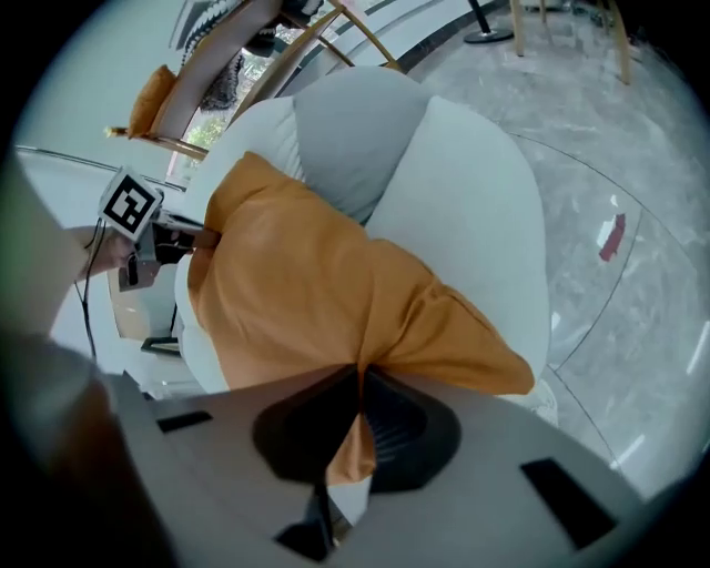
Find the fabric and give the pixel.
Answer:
(301, 301)

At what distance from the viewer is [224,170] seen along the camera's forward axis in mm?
267
